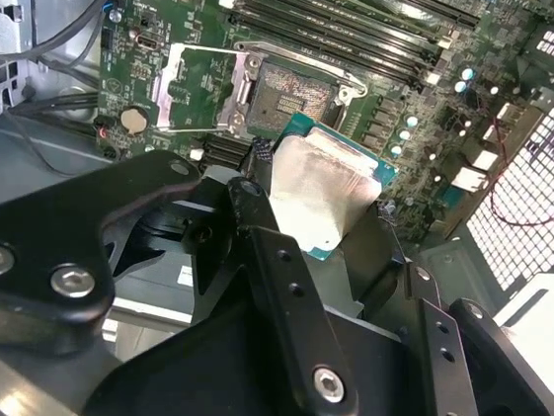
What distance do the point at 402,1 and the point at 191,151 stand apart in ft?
0.605

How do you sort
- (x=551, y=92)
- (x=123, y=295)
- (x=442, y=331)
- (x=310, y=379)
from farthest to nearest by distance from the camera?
(x=551, y=92) > (x=123, y=295) > (x=442, y=331) > (x=310, y=379)

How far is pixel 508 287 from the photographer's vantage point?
25.0 centimetres

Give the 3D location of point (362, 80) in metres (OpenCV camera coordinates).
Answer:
(0.063, -0.094, 0.288)

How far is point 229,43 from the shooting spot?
280 millimetres

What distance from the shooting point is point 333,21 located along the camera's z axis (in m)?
0.265

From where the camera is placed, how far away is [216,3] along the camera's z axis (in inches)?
10.46

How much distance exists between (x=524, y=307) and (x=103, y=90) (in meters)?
0.329

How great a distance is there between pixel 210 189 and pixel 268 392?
0.203 ft

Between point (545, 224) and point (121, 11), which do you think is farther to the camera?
point (121, 11)

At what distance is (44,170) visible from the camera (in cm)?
29.9

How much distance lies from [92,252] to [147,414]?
0.029 meters

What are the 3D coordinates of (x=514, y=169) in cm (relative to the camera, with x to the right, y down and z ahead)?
(17.0, -2.8, 27.5)

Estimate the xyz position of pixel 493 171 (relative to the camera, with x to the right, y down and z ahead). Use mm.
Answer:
(166, -28, 294)

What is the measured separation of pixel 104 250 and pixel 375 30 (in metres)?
0.255

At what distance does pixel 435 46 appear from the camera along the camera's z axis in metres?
0.267

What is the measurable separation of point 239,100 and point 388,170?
0.179 meters

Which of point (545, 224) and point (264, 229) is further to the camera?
point (545, 224)

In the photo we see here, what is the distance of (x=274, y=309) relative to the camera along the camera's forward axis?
0.233 feet

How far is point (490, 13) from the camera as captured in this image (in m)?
0.259

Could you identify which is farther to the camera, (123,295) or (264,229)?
(123,295)

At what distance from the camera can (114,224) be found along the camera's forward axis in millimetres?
79

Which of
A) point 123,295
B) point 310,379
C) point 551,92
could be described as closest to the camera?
point 310,379
